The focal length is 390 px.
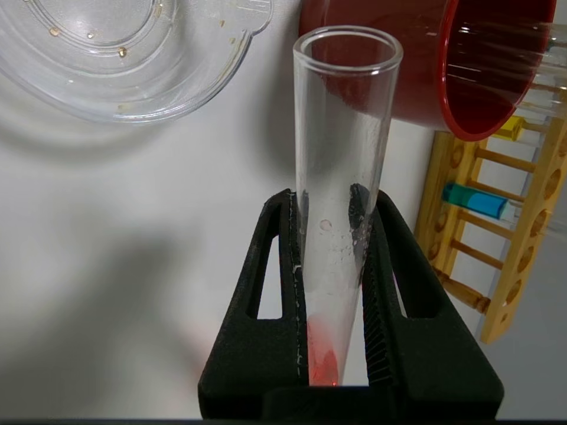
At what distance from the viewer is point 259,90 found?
19.5 cm

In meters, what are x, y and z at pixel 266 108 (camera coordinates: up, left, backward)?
(0.054, 0.009, -0.202)

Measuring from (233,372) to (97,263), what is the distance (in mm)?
101

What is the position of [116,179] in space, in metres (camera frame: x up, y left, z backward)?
(0.014, 0.072, -0.169)

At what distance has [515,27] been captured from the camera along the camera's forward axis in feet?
0.555

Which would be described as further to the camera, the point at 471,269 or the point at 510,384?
the point at 510,384

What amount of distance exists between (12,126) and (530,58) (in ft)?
0.703

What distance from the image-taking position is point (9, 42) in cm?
13.1

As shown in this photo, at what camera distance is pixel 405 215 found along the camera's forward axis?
0.318m

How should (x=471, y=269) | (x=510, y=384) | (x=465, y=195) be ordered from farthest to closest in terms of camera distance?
(x=510, y=384), (x=471, y=269), (x=465, y=195)

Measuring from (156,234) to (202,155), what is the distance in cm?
4.5

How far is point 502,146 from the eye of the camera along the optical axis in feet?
1.251

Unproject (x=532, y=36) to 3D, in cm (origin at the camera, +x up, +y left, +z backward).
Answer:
(7.8, -11.1, -16.7)

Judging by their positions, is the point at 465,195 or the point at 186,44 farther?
the point at 465,195

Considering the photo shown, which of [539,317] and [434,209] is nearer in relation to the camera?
[434,209]

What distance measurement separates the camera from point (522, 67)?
17.3cm

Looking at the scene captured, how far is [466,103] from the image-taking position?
182 mm

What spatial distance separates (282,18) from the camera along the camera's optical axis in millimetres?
188

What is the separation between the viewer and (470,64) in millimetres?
186

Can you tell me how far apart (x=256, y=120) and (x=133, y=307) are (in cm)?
11.4

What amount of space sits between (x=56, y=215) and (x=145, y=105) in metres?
0.058

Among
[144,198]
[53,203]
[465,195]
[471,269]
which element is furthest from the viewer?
[471,269]

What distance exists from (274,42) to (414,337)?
0.150 m
